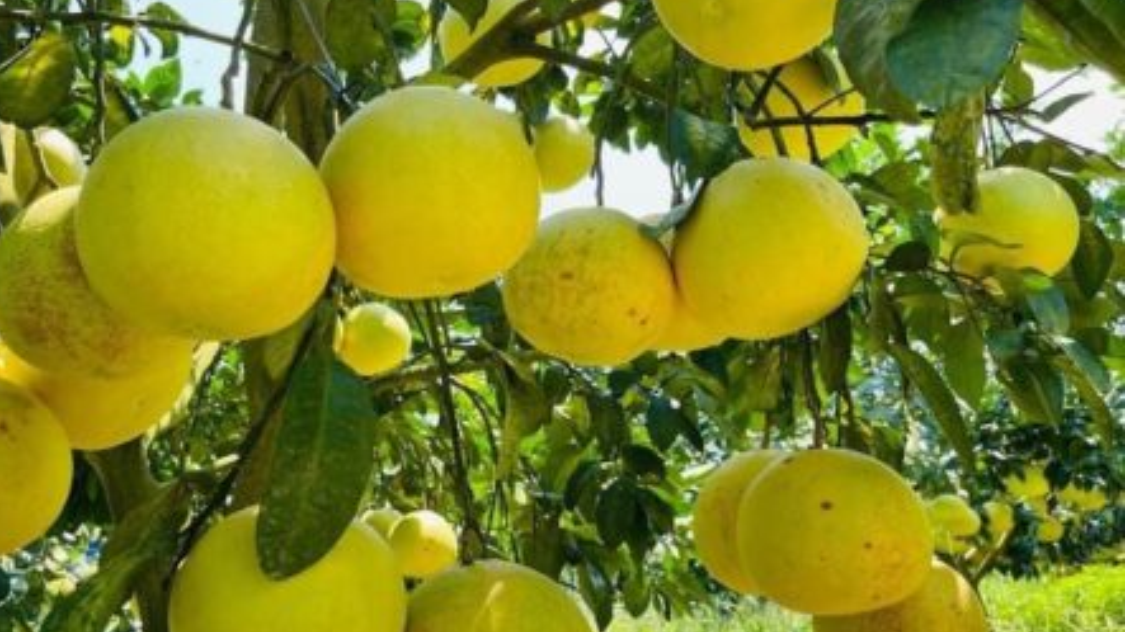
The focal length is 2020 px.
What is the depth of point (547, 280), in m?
1.490
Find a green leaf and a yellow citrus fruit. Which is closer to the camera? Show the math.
Green leaf: pixel (92, 607), depth: about 126.7 cm
Yellow citrus fruit: pixel (204, 227), depth: about 112.3 cm
Compare the depths: 112.3 < 126.7
Answer: yellow citrus fruit
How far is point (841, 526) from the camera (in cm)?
149.4
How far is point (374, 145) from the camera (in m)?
1.183
